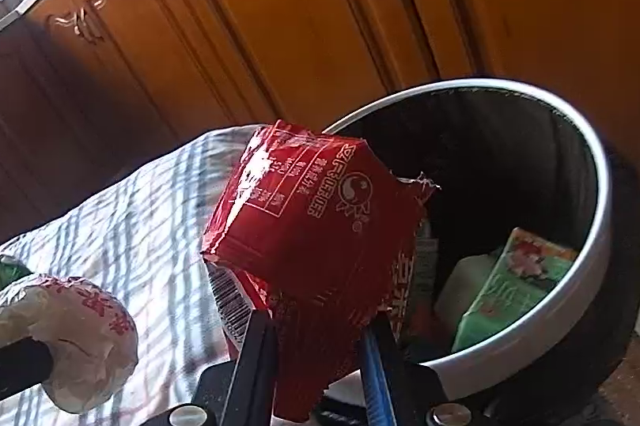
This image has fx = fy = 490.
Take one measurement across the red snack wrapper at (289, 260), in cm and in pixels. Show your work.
Real span ≈ 5.0 cm
Endpoints: (212, 215), (378, 313)
Span in the image = sqrt((378 - 212)^2 + (313 - 215)^2) = 193 px
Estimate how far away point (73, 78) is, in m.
1.44
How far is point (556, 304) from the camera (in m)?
0.16
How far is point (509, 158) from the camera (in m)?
0.29
